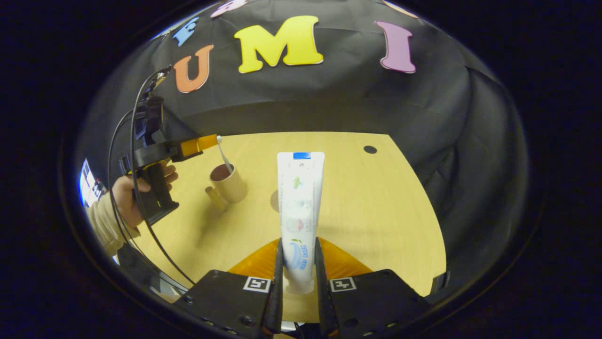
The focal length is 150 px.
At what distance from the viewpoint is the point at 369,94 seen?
0.468m

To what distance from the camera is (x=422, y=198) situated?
1.102 feet

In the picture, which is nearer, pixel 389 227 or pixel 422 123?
pixel 389 227

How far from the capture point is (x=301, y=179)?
10.4cm

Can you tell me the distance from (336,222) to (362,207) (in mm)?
82

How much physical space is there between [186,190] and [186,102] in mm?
613

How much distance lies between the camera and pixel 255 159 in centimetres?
54.0

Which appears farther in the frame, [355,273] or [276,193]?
[276,193]

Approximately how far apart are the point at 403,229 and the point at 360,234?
113mm

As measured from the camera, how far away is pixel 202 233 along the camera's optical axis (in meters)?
0.303

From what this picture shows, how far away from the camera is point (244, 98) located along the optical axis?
563mm

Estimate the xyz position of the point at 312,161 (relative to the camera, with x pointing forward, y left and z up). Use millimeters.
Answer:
(103, -8, 9)

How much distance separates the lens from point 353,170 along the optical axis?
1.493 feet

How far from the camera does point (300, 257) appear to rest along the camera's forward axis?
0.108m

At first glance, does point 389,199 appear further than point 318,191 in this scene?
Yes

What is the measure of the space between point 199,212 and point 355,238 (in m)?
0.425

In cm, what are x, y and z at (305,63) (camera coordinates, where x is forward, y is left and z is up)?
(42.2, -1.3, 46.6)
